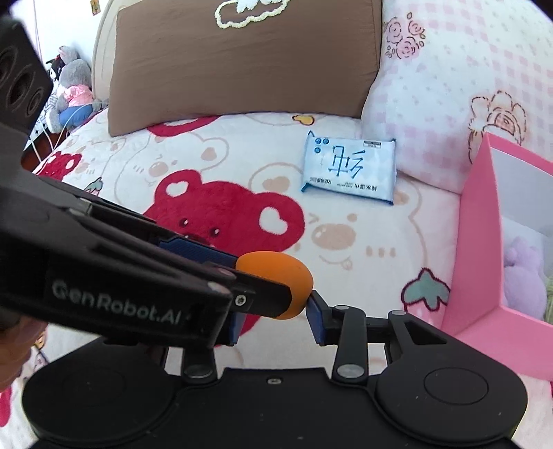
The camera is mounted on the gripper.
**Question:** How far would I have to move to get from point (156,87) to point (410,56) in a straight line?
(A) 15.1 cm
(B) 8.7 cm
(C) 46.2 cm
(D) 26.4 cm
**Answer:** (C)

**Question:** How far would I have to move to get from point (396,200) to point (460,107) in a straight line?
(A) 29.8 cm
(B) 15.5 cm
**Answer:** (B)

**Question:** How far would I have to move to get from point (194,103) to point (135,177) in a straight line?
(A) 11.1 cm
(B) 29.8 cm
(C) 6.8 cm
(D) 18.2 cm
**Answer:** (D)

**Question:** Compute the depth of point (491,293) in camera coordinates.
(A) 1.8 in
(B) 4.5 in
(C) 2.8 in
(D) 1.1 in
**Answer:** (B)

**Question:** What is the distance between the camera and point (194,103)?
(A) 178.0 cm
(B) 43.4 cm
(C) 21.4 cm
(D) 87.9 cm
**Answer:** (B)

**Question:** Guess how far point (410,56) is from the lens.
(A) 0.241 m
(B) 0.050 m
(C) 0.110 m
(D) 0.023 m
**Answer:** (A)

